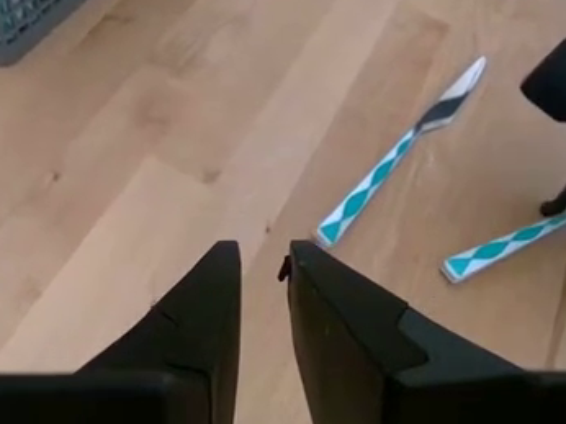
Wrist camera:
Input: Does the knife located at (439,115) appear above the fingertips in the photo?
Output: yes
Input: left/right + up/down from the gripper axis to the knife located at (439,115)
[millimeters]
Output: 158 mm right; 38 mm down
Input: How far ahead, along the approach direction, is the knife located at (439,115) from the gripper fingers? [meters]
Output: 0.299 m
